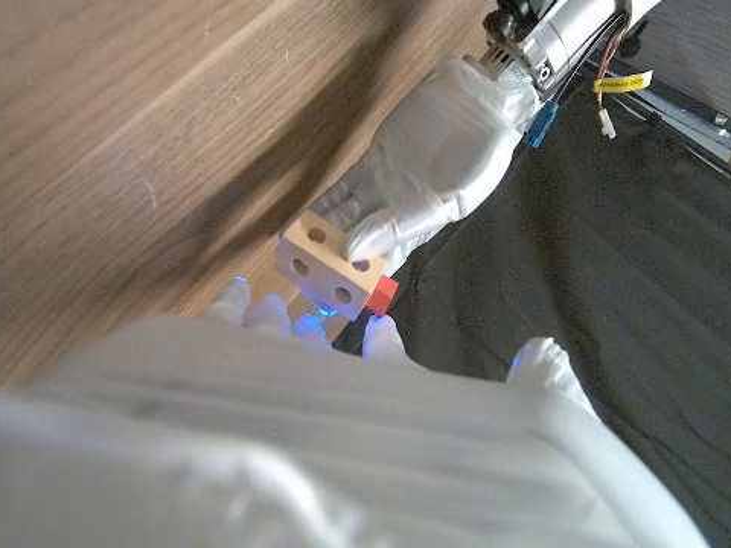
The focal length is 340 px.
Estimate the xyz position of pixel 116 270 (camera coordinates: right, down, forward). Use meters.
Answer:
(-0.148, -0.002, 0.197)

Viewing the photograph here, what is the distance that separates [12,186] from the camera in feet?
0.442

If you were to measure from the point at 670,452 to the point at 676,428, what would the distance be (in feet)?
0.161

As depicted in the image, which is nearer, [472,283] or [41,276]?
[41,276]

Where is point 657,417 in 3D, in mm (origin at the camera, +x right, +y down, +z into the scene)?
(608, 279, 714)

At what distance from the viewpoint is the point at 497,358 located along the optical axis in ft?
2.464

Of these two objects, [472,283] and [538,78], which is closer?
[538,78]

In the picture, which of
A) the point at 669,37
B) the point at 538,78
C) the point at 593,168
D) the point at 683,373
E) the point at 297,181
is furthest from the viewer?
the point at 669,37

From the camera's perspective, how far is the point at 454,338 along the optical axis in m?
0.764

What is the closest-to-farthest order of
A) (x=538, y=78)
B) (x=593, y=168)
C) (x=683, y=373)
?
(x=538, y=78) < (x=683, y=373) < (x=593, y=168)

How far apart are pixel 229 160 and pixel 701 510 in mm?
992

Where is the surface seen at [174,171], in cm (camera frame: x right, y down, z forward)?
(-10.9, -5.4, 19.1)

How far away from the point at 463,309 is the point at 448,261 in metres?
0.116

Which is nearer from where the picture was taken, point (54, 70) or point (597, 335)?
point (54, 70)

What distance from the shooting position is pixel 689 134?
3.126 ft

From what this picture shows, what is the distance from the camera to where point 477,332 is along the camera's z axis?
30.28 inches

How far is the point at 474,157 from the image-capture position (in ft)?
0.700

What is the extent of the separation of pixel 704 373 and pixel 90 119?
1.067 m

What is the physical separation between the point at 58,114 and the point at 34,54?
0.021 metres

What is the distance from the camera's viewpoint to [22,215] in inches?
5.61

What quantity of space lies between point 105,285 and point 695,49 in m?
2.454

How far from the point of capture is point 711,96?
1.723 metres

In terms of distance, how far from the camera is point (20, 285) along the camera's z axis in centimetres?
15.8
